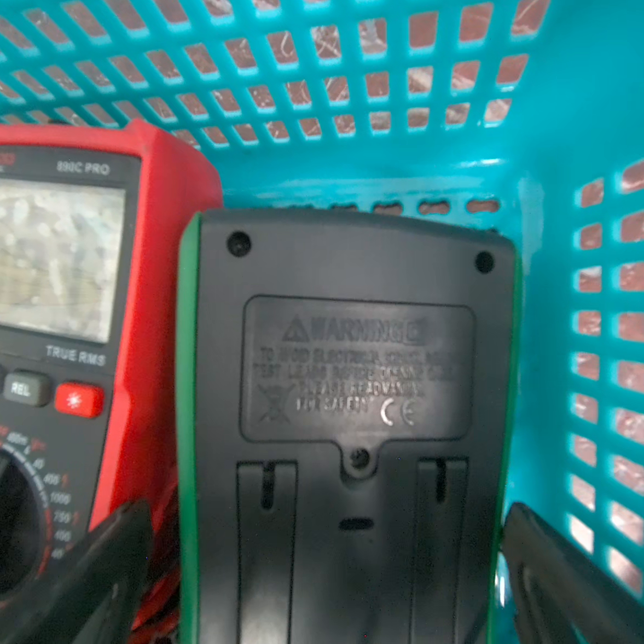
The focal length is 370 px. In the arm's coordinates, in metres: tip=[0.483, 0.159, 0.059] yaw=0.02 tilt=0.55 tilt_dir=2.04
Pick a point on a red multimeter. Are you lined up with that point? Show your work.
Red multimeter: at (53, 212)
Where the gripper would land: (322, 521)
Error right in the picture ~ -0.070 m
Error up in the picture ~ 0.074 m
Picture right, in the arm's axes = (cos(yaw), sin(yaw)) = (cos(0.02), sin(0.02)) = (1.000, 0.020)
Picture up, in the arm's axes = (-sin(yaw), cos(yaw)) = (-0.020, 1.000)
Move = error right * picture right + error up * picture up = -0.070 * (1.000, 0.020) + 0.074 * (-0.020, 1.000) = (-0.071, 0.073) m
Goal = tip + move = (0.483, 0.159) + (-0.071, 0.073) = (0.412, 0.232) m
Length of the move = sqrt((-0.071)**2 + 0.073**2) = 0.102 m
Lined up (within 0.02 m)? 0.102 >= 0.02, so no
